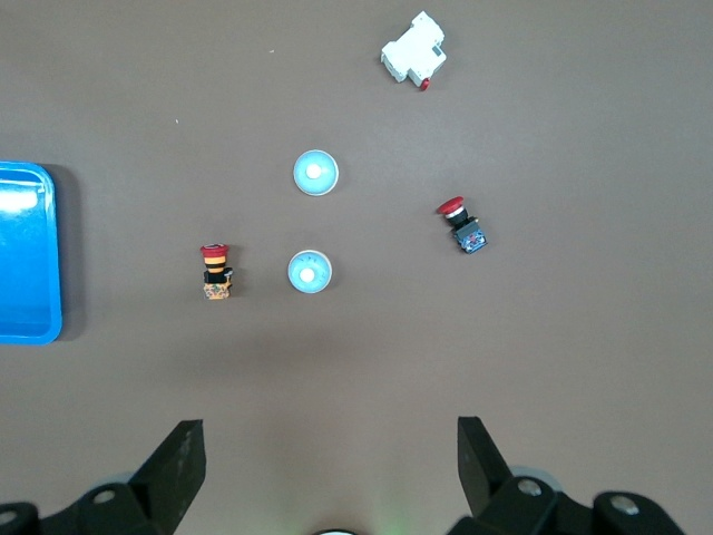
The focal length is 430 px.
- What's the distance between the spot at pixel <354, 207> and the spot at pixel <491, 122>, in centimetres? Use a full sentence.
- distance from the spot at pixel <354, 207> to the spot at pixel <491, 122> is roughly 23.0 centimetres
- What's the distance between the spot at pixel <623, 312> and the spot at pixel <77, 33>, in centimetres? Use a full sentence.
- distance from the spot at pixel <623, 312> to the spot at pixel <77, 33> is roughly 89.0 centimetres
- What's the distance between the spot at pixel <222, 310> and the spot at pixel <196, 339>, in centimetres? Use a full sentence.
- distance from the spot at pixel <222, 310> to the spot at pixel <196, 339> is roughly 6.2 centimetres
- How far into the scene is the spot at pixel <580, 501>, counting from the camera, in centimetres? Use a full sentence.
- In camera coordinates, the spot at pixel <580, 501> has a depth of 69.8 centimetres.
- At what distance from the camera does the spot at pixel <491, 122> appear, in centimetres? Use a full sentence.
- The camera is separated from the spot at pixel <491, 122> by 61.1 centimetres.
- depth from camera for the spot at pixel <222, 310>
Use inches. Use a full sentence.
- From the viewpoint of this photo, the spot at pixel <222, 310> is 25.8 inches away.
